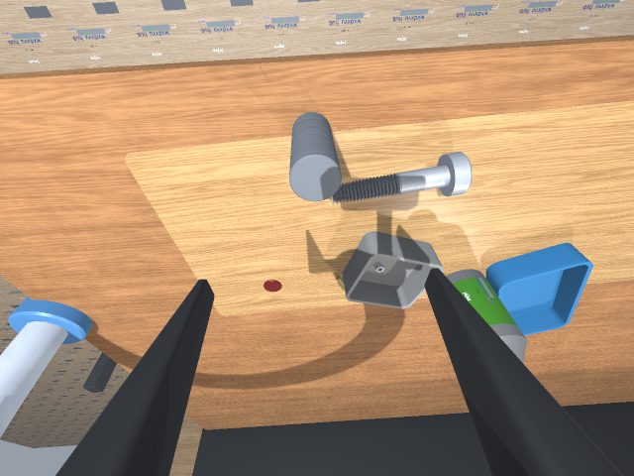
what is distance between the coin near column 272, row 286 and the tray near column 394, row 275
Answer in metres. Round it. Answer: 0.17
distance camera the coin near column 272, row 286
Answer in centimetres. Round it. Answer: 36
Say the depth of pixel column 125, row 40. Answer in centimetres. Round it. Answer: 77
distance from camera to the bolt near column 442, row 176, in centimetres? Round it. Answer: 23
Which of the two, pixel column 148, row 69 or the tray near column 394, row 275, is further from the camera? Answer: tray near column 394, row 275
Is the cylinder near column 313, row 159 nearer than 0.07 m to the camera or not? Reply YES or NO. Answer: NO
